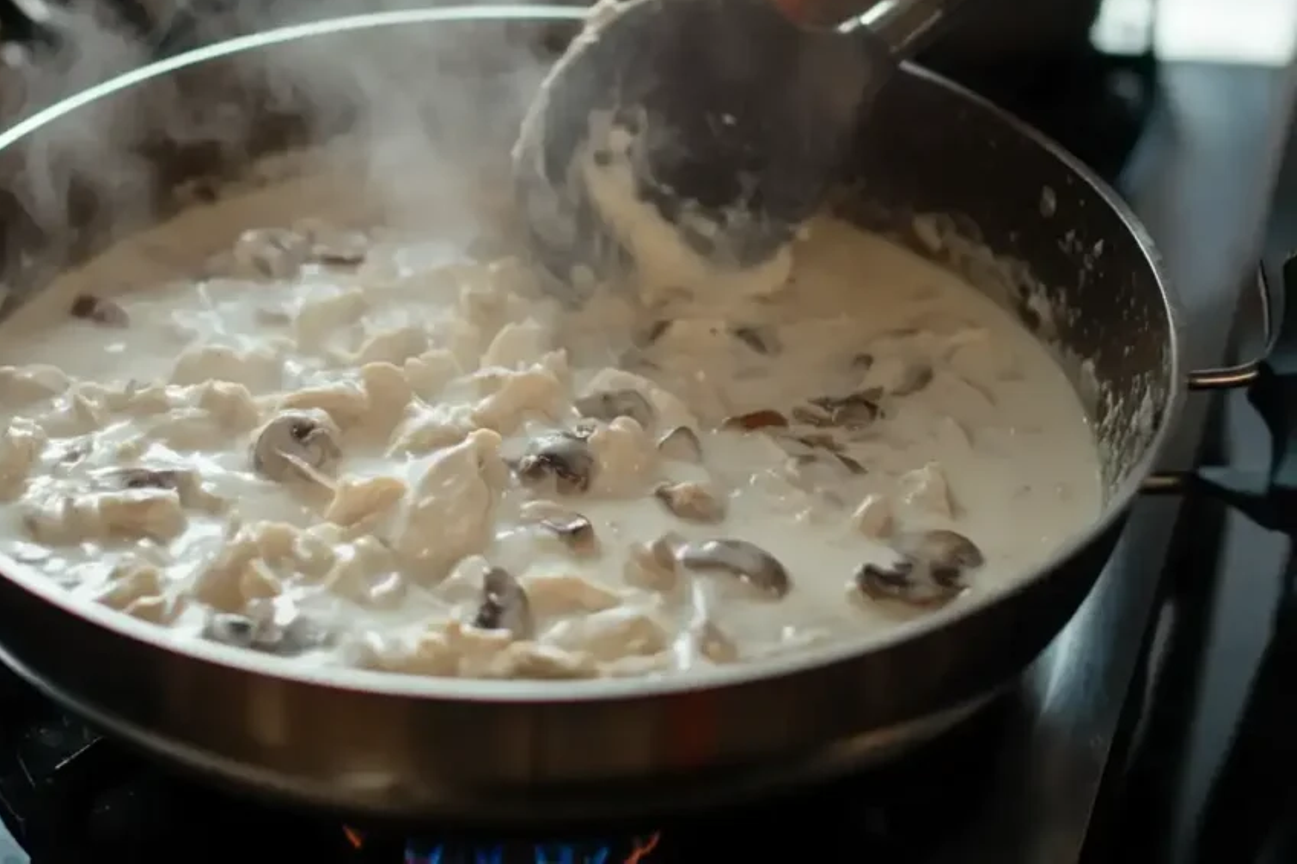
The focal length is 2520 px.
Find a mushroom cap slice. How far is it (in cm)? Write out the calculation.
Pixel: (265, 630)
Edge pixels: (204, 624), (328, 638)
Size in the image = sqrt((328 - 204)^2 + (638 - 624)^2) = 125 px
True size ≈ 2.9 cm
Distance from the camera = focal length * true size / size in the image = 2520 * 2.9 / 125 = 58.5 cm
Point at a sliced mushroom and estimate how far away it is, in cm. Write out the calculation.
Pixel: (921, 571)
Edge pixels: (858, 591), (981, 551)
Size in the image = sqrt((981 - 858)^2 + (591 - 551)^2) = 129 px
True size ≈ 3.2 cm
Distance from the camera = focal length * true size / size in the image = 2520 * 3.2 / 129 = 62.5 cm
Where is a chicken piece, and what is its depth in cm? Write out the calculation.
Pixel: (450, 508)
Edge pixels: (413, 580), (491, 432)
Size in the image = sqrt((491 - 413)^2 + (580 - 432)^2) = 167 px
True size ≈ 4.2 cm
Distance from the camera = focal length * true size / size in the image = 2520 * 4.2 / 167 = 63.4 cm
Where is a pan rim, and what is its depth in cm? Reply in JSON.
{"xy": [407, 681], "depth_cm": 50.1}
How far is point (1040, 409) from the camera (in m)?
0.723
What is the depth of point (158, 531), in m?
0.638
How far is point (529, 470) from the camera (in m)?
0.658
